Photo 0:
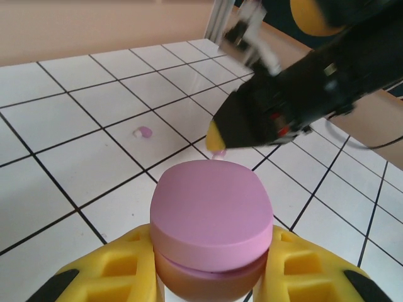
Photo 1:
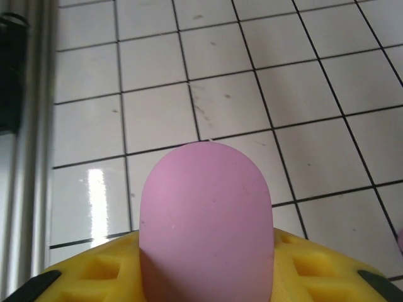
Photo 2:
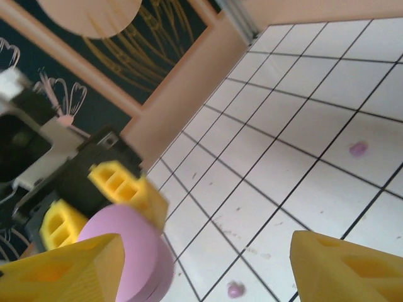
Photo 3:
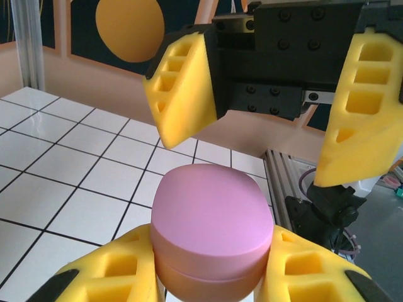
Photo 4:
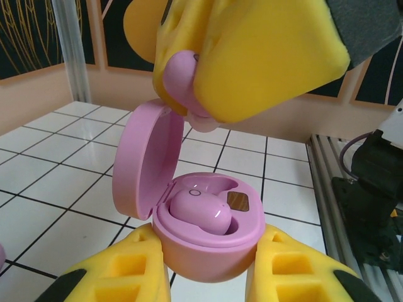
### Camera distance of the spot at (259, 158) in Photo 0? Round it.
45cm

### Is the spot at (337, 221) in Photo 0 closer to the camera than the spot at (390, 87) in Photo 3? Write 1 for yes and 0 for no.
0

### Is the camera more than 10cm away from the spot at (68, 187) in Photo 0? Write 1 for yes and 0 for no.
1

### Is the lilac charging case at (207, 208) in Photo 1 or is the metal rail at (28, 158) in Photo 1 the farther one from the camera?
the metal rail

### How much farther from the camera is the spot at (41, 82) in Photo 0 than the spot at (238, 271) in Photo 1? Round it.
34cm

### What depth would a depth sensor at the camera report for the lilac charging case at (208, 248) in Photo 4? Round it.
7cm

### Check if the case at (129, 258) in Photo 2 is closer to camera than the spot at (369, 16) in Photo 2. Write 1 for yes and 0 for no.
1

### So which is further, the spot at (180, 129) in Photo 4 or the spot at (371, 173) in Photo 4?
the spot at (371, 173) in Photo 4

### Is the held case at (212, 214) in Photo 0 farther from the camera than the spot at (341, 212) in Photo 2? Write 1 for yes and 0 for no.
0

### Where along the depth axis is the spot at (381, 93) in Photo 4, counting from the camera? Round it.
61cm

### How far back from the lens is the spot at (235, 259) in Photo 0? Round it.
7cm

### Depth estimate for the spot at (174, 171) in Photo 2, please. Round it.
64cm

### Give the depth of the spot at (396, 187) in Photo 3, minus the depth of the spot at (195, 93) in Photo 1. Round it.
44cm

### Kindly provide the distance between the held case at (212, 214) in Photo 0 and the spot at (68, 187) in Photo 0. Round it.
28cm

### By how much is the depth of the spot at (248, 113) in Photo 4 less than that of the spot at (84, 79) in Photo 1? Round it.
31cm

